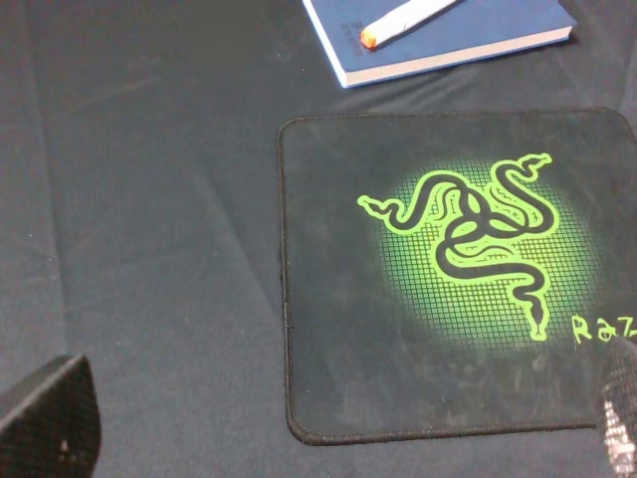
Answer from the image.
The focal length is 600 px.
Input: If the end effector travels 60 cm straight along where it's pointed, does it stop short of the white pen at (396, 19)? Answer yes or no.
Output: No.
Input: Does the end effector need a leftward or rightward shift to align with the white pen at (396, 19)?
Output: Right.
